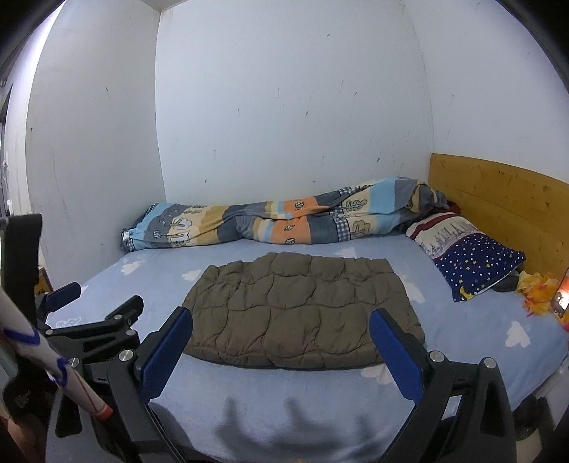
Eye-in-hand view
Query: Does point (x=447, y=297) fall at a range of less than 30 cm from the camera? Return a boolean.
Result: False
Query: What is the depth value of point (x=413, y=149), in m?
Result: 1.155 m.
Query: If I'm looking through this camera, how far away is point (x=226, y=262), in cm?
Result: 84.7 cm.
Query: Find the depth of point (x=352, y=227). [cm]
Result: 91.2 cm.
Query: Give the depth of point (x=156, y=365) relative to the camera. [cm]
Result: 7.3 cm.
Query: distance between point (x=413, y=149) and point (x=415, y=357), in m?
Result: 1.528 m.
